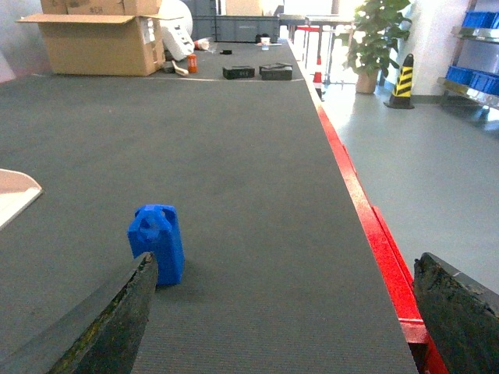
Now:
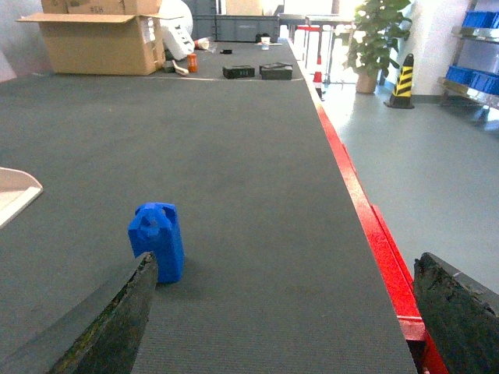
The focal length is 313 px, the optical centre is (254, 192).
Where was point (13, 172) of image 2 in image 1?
[12, 173]
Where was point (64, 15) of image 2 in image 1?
[63, 15]
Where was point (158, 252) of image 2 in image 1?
[158, 254]
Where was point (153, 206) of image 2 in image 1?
[153, 208]
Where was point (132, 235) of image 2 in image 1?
[131, 237]
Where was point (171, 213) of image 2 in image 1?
[171, 214]
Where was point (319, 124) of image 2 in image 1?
[319, 124]
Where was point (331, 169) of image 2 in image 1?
[332, 170]
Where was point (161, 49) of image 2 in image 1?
[160, 49]
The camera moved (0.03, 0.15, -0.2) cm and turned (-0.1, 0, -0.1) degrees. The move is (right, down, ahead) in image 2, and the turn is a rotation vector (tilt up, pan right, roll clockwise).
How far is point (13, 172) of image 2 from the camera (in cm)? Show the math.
In image 1: (12, 173)
Lens distortion: small
Without the rotation = (12, 173) rotated by (0.1, 0, 0.1) degrees = (12, 172)
Shift in x = 12 − 13 = -1 px, too small to triangulate
Depth by eye ≈ 52.2 cm
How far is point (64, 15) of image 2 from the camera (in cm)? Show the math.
In image 1: (63, 15)
Lens distortion: small
Without the rotation = (63, 15) rotated by (0.1, 0, 0.1) degrees = (63, 14)
Shift in x = 63 − 64 = -1 px, too small to triangulate
Depth by eye ≈ 134.6 cm
